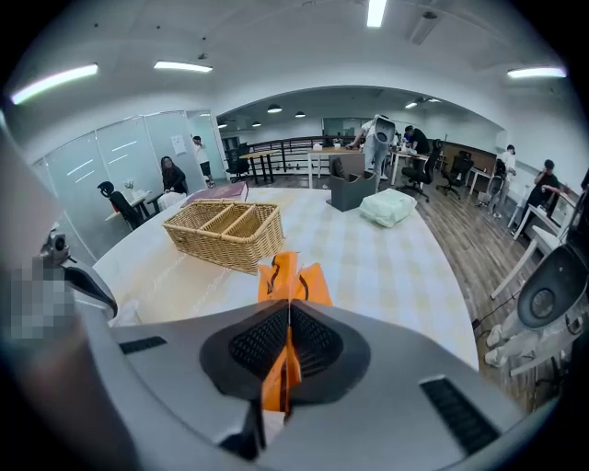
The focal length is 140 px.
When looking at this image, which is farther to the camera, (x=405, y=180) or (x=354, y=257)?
(x=405, y=180)

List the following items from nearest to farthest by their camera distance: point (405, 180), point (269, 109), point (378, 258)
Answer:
point (378, 258)
point (405, 180)
point (269, 109)

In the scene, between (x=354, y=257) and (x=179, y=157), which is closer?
(x=354, y=257)

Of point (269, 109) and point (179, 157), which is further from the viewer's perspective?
point (269, 109)

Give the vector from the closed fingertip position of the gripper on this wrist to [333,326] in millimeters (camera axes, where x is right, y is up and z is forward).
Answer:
(28, 3, -42)

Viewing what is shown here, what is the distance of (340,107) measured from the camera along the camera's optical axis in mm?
3212

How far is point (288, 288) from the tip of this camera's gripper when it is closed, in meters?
0.011

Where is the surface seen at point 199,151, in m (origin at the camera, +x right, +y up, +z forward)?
(-2.666, 2.316, 3.174)

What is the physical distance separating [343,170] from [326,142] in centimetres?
333.1

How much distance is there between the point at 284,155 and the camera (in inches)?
139.77

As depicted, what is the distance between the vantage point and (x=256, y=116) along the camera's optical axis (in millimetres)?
3856

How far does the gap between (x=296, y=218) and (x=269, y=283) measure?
11.54 inches

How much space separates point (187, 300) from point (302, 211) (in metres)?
0.383

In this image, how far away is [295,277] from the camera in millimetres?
122

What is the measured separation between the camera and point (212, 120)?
317.2 cm

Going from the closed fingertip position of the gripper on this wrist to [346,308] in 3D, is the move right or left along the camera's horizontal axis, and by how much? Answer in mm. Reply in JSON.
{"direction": "right", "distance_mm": 88}

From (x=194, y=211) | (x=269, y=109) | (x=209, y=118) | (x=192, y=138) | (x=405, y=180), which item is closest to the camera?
(x=194, y=211)

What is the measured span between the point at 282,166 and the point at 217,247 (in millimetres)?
3991

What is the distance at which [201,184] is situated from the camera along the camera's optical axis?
3.372 metres

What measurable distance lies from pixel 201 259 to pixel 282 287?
0.278m

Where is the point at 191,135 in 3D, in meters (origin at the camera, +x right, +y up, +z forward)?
(-2.723, 2.615, 2.788)

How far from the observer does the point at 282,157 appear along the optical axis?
3631 mm

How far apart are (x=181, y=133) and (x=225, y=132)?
1767 millimetres

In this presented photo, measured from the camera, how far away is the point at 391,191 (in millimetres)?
380

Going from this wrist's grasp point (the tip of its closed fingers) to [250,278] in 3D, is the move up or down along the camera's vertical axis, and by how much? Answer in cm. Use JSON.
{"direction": "down", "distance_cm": 3.4}

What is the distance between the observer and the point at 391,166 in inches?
110.82

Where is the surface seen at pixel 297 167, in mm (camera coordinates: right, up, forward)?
(128, 1804, 3652)
